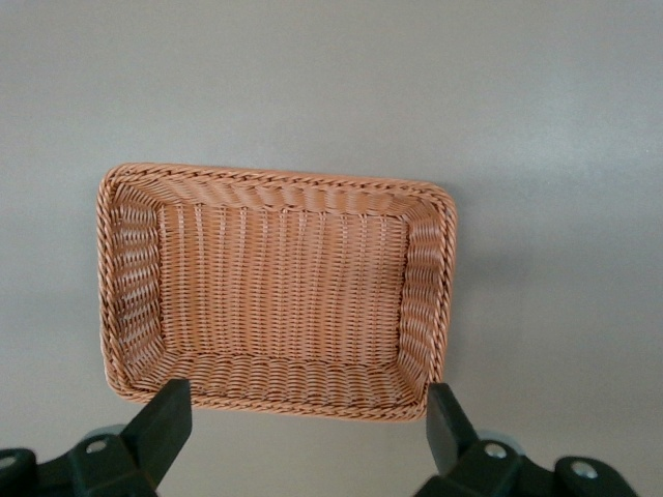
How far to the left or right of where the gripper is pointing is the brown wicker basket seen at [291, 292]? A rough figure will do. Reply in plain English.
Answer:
From here, 0.04 meters to the left.
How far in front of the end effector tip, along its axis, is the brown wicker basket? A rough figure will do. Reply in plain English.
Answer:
The brown wicker basket: 0.29 meters.
